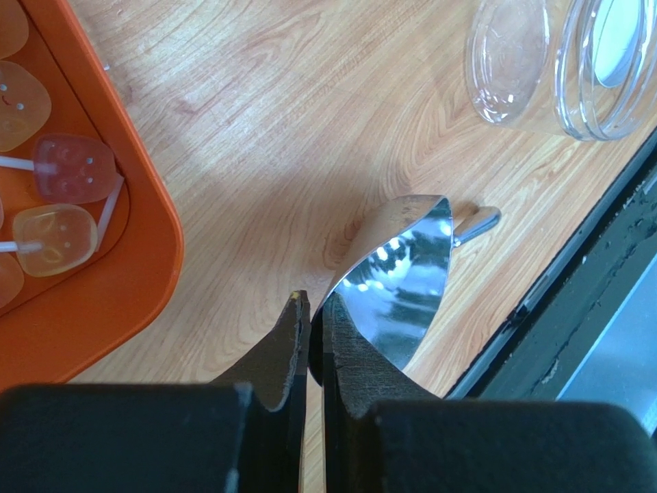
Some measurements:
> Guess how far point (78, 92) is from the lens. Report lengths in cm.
12.7 cm.
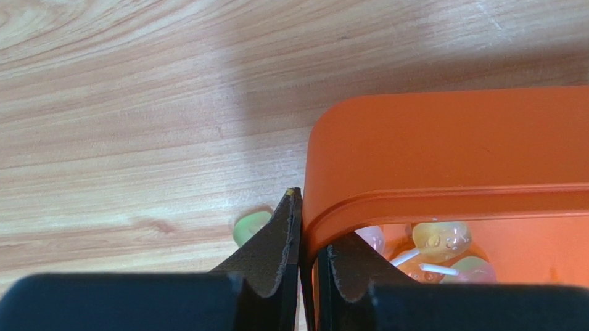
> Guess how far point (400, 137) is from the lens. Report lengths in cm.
10.9 cm.
